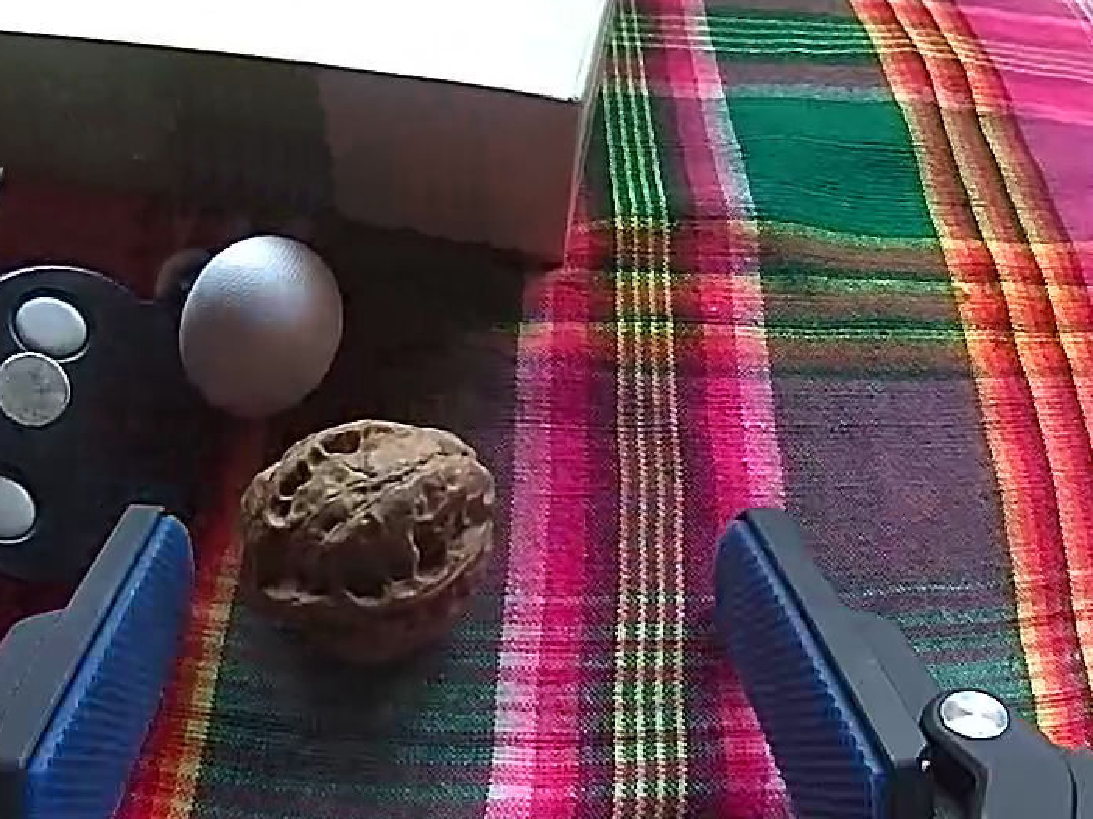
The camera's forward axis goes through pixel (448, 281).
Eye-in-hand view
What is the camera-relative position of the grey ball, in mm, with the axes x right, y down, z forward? (-25, 6, 127)
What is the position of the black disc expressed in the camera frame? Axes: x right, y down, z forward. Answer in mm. (-55, 19, 118)
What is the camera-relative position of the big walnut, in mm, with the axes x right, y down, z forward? (-8, 28, 102)
